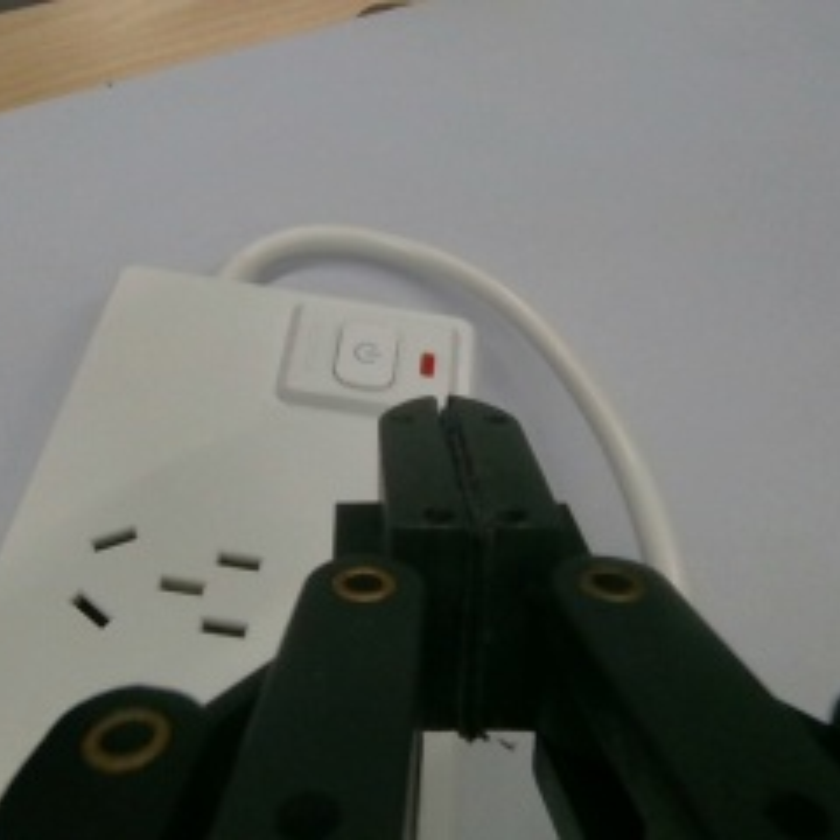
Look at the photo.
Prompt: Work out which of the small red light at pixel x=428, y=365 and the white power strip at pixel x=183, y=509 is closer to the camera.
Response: white power strip

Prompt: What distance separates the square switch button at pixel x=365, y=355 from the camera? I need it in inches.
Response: 7

